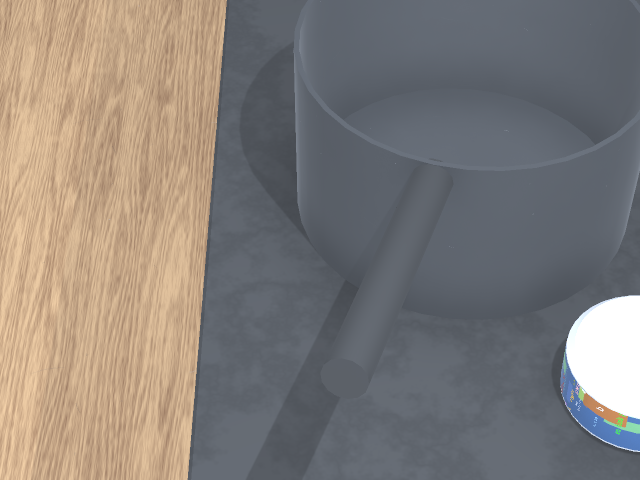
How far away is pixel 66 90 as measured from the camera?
85.04 inches

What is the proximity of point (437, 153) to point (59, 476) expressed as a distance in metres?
0.816

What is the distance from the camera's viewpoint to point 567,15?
1037 millimetres

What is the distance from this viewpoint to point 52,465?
175.9cm

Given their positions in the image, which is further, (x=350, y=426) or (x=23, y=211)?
(x=23, y=211)

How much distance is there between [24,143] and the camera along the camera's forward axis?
209.1cm

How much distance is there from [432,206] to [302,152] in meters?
0.134

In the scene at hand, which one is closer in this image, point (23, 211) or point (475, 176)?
point (475, 176)

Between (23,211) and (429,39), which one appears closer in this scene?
(429,39)

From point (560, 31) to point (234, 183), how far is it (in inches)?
8.40

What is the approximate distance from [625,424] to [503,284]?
0.352 ft

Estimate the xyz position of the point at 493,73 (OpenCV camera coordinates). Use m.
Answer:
(0.107, -0.103, 1.091)

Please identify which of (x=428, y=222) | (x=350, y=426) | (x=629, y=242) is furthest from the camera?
(x=629, y=242)

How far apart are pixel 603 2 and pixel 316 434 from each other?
0.304 m

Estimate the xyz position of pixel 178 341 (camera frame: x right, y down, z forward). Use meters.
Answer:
(-0.150, 0.108, 1.877)

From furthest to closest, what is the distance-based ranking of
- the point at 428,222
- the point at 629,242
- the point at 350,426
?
the point at 629,242 → the point at 350,426 → the point at 428,222

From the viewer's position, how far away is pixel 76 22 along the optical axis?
2253 mm

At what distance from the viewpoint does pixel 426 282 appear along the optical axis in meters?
0.954

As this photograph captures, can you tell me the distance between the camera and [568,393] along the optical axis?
917 mm

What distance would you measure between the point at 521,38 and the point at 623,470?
0.293m

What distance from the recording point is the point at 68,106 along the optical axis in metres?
2.139

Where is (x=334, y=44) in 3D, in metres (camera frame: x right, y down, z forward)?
(0.008, -0.114, 1.031)

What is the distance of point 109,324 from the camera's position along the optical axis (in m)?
1.892
